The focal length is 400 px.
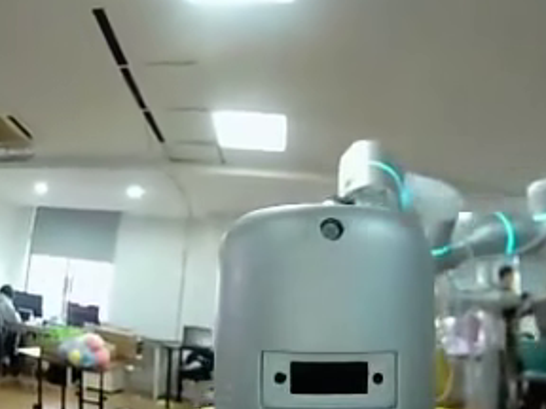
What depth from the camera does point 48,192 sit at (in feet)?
15.320

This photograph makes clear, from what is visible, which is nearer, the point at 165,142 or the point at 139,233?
the point at 165,142

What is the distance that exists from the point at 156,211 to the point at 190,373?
2.161 m

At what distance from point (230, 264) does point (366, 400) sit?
4.0cm

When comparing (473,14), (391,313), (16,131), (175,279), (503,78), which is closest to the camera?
(391,313)

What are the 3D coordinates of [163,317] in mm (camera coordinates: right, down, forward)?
(-1365, 1347, 4676)

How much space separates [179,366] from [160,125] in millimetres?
2594

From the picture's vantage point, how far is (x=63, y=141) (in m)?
3.677

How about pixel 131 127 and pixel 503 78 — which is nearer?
pixel 503 78

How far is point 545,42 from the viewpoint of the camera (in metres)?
1.903

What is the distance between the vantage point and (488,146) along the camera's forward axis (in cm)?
321.0

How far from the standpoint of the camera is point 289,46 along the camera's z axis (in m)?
2.384

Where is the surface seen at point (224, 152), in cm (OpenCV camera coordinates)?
(-47.2, -50.5, 385.5)

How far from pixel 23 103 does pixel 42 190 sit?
6.334 ft

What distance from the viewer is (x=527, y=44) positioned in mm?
1971

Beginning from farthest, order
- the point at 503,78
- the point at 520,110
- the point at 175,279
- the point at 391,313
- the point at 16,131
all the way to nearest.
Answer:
the point at 175,279
the point at 16,131
the point at 520,110
the point at 503,78
the point at 391,313

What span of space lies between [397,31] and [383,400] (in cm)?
243.5

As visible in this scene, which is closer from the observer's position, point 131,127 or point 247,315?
point 247,315

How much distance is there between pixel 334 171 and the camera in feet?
13.376

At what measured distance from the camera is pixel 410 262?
0.257 feet

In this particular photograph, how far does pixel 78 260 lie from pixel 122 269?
687mm

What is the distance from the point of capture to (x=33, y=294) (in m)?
4.708

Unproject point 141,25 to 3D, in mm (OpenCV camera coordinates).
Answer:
(-836, -1104, 2215)
